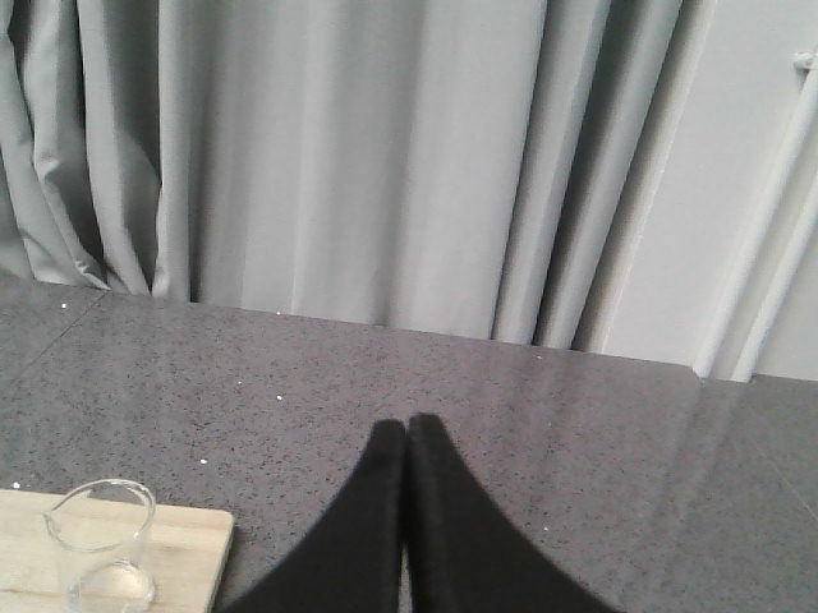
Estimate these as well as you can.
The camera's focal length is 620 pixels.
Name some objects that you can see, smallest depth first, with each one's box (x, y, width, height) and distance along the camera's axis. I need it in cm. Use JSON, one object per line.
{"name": "wooden cutting board", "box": [0, 489, 234, 124], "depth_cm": 37.7}
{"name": "gray curtain", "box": [0, 0, 680, 346], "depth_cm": 65.6}

